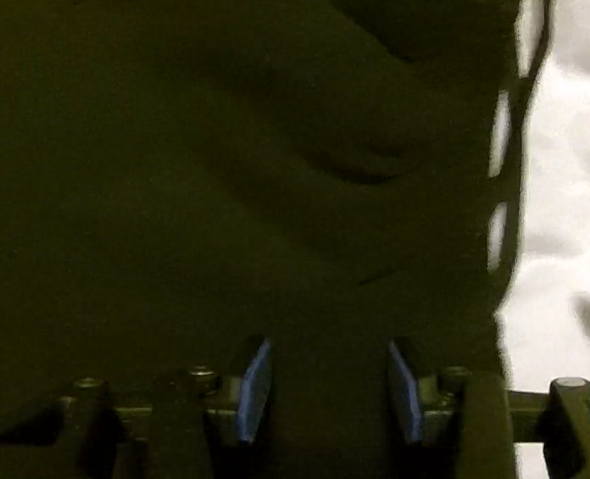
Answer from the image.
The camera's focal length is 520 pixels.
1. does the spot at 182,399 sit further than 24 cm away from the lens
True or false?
false
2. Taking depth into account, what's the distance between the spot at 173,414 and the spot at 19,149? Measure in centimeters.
~13.7 cm
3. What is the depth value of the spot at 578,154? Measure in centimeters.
~25.5 cm
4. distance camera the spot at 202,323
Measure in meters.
~0.170 m
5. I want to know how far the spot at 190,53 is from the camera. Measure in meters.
~0.184 m
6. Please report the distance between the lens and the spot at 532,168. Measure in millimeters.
~251 mm
